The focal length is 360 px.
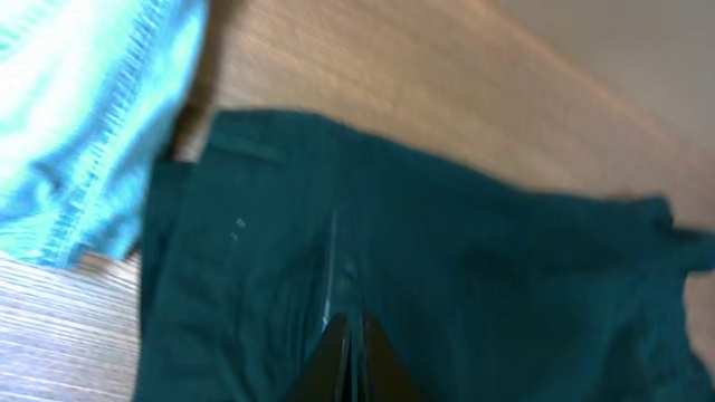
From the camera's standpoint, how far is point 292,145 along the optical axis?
284 millimetres

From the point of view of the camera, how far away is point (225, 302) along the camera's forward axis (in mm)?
241

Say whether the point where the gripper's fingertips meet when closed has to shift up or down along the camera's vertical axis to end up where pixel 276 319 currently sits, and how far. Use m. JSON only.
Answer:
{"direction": "down", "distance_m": 0.048}

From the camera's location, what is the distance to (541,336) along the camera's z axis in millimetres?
339

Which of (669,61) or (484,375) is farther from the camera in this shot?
(669,61)

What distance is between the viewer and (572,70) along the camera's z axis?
0.417m

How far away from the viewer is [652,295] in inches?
15.53

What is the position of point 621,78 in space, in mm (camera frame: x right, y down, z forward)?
(305, -143, 415)

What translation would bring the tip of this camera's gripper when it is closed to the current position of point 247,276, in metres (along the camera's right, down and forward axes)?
(-0.075, 0.018, 0.154)

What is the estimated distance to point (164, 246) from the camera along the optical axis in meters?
0.231

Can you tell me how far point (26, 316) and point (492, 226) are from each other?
34.1 centimetres

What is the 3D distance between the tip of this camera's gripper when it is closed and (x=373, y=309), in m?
0.191

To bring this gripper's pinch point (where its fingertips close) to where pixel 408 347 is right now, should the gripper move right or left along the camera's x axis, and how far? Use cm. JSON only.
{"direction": "right", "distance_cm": 4.1}

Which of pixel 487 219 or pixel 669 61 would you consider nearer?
pixel 487 219

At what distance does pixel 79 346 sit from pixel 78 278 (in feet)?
0.128

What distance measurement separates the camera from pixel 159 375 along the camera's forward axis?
21.4 centimetres

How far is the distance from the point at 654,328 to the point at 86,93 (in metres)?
0.540

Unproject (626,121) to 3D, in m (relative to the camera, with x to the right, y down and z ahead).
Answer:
(0.325, -0.098, 0.435)

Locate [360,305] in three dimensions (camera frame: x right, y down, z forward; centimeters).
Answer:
(0.2, 7.9, 27.7)

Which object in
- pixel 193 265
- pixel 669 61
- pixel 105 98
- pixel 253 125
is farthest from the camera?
pixel 669 61

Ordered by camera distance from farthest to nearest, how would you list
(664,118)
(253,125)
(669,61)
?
(664,118) > (669,61) > (253,125)

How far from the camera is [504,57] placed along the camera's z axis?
1.248 feet

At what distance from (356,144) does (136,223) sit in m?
0.171

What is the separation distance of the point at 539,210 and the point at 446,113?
0.133m

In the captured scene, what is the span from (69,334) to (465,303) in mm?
283

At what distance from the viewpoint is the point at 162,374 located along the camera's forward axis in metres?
0.215
